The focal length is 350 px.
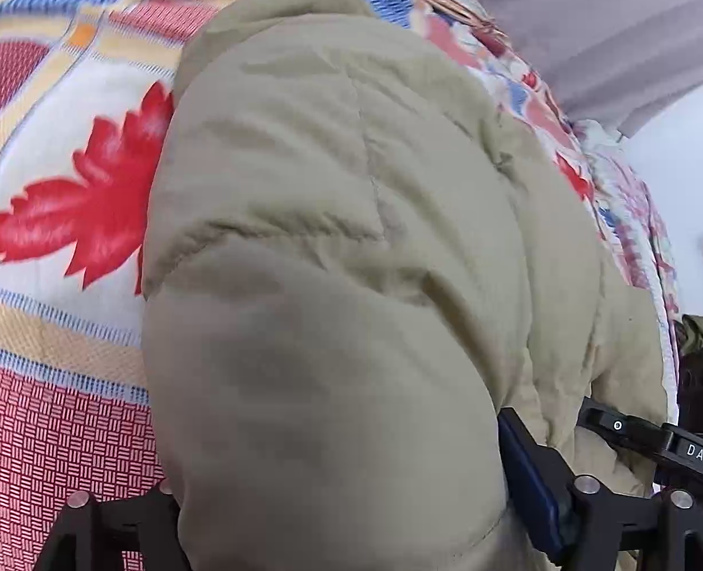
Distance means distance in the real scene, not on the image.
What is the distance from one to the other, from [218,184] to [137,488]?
0.405 ft

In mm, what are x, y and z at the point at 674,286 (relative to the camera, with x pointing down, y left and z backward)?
(-24, -877, -667)

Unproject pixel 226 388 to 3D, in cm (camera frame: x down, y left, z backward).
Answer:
(2.0, 2.6, -6.7)

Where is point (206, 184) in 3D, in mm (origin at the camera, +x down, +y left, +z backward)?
(-26, 36, -81)

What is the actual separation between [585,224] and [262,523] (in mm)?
148

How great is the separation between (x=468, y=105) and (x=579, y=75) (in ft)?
3.473

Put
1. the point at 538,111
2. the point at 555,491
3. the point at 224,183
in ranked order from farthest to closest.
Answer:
the point at 538,111
the point at 224,183
the point at 555,491

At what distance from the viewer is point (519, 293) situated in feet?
0.302

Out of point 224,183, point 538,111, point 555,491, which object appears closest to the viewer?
point 555,491

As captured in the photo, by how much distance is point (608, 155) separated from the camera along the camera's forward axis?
789 mm

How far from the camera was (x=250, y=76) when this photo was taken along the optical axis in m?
0.090

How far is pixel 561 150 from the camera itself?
56.5 centimetres

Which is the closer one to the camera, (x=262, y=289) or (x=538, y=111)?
(x=262, y=289)

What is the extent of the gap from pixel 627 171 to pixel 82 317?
120.2 cm

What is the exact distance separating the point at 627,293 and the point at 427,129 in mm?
122

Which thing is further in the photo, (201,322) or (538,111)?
(538,111)

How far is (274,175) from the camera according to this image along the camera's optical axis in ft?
0.258

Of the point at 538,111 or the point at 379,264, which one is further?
the point at 538,111

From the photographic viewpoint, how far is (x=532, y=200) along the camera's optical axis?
0.343 feet

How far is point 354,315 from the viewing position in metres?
0.071

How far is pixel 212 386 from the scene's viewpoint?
68 mm

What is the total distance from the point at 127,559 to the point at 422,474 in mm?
129

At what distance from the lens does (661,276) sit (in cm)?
65.2
